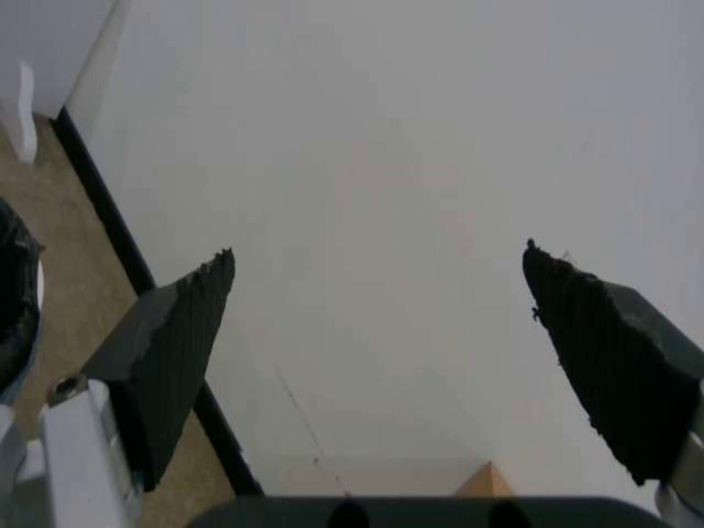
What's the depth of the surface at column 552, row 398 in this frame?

Approx. 21.9 in.

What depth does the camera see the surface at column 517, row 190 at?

Approx. 22.7 in.

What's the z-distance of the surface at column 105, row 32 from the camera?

Approx. 34.6 in.

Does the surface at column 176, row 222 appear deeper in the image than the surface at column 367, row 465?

Yes.

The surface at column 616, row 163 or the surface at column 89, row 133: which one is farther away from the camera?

The surface at column 89, row 133.

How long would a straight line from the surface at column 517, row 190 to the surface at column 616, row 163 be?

Approx. 5.5 in.

